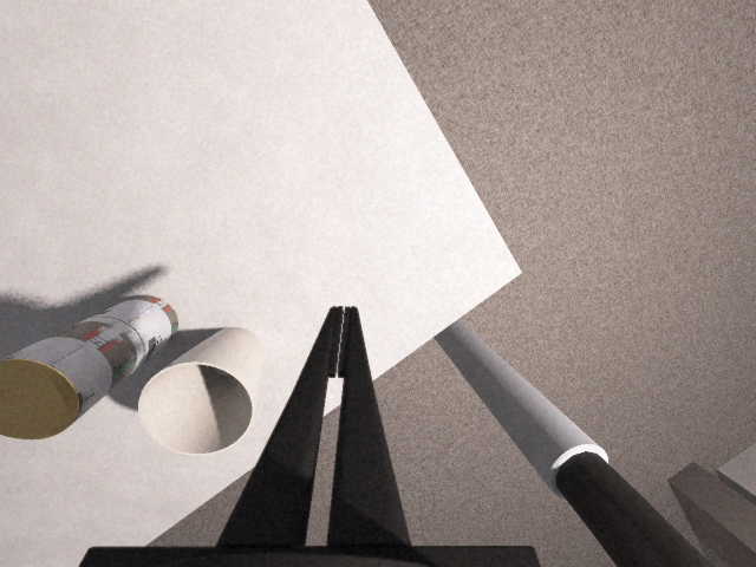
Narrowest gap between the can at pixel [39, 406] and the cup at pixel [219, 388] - 0.02 meters
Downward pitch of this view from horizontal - 73 deg
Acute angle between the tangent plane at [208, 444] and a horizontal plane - 85 deg
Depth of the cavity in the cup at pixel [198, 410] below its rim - 0.09 meters
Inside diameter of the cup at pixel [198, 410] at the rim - 0.08 meters
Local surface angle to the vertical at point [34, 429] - 90 deg
